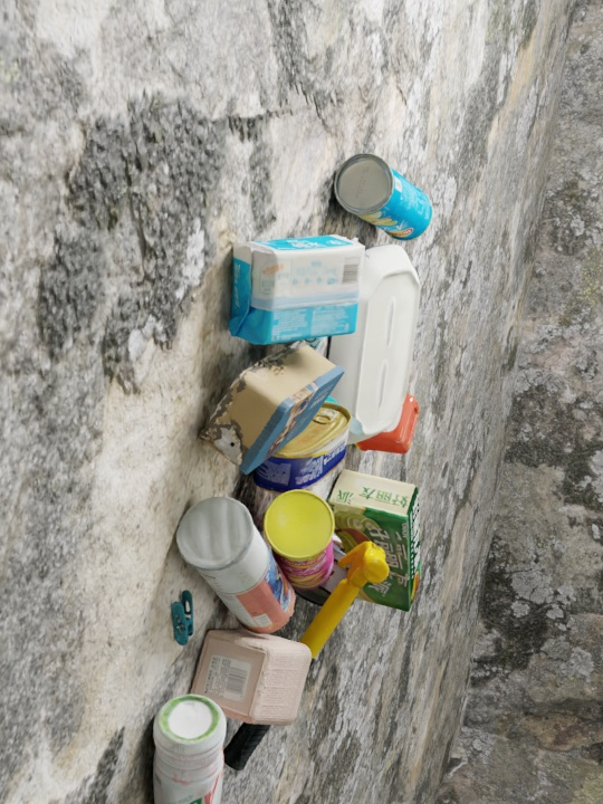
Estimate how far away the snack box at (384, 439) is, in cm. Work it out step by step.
Edge pixels: (361, 450), (415, 397)
True size parallel to the image plane ≈ 10.6 cm
Apparent size = √((415 − 361)² + (450 − 397)²) = 76 px
Focal length ≈ 1020 px
Distance = focal length × true size / apparent size = 1020 × 10.6 / 76 = 142.3 cm
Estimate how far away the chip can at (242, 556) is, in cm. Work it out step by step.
Edge pixels: (198, 501), (273, 632)
True size parallel to the image plane ≈ 14.9 cm
Apparent size = √((273 − 198)² + (632 − 501)²) = 151 px
Distance = focal length × true size / apparent size = 1020 × 14.9 / 151 = 100.6 cm
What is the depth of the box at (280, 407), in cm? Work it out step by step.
Edge pixels: (316, 349), (225, 456)
True size parallel to the image plane ≈ 13.5 cm
Apparent size = √((316 − 225)² + (456 − 349)²) = 140 px
Distance = focal length × true size / apparent size = 1020 × 13.5 / 140 = 98.4 cm
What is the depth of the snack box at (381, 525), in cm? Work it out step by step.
Edge pixels: (374, 475), (374, 602)
True size parallel to the image plane ≈ 18.1 cm
Apparent size = 602 − 475 = 127 px
Distance = focal length × true size / apparent size = 1020 × 18.1 / 127 = 145.4 cm
